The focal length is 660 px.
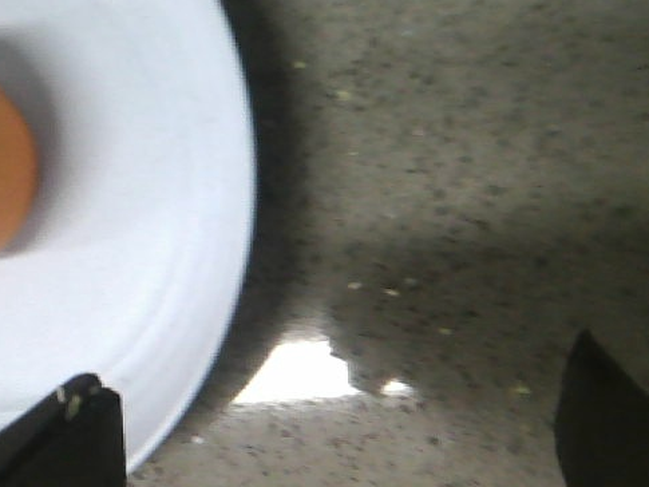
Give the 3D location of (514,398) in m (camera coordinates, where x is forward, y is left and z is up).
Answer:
(0.188, -0.054, -0.044)

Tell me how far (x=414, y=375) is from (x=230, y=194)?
0.08m

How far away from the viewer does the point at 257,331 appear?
208 mm

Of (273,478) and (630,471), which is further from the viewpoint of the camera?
(273,478)

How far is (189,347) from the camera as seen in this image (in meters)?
0.20

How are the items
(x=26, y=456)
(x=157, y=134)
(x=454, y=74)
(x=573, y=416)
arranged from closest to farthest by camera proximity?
1. (x=26, y=456)
2. (x=573, y=416)
3. (x=454, y=74)
4. (x=157, y=134)

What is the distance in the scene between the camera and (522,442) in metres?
0.19

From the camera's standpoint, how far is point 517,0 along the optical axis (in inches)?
7.43

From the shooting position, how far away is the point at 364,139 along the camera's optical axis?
19.9 cm

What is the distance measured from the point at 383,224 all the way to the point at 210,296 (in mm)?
56

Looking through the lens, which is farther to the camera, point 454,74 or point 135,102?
point 135,102

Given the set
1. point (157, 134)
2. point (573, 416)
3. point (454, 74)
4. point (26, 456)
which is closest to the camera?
point (26, 456)

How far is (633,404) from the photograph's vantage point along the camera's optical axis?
95mm

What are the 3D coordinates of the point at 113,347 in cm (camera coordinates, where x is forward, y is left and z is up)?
(21.7, 6.9, -3.4)

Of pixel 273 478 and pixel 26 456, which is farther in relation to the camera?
pixel 273 478

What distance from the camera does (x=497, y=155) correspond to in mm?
189

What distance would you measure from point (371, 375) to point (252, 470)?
49mm

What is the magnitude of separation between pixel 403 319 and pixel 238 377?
5.6 cm

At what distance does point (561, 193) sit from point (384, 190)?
0.163 ft

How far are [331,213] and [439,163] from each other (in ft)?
0.12

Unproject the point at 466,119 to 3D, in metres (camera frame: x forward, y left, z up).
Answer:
(0.192, -0.041, 0.036)

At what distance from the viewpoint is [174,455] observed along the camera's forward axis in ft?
0.71

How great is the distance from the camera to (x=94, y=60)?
220 millimetres
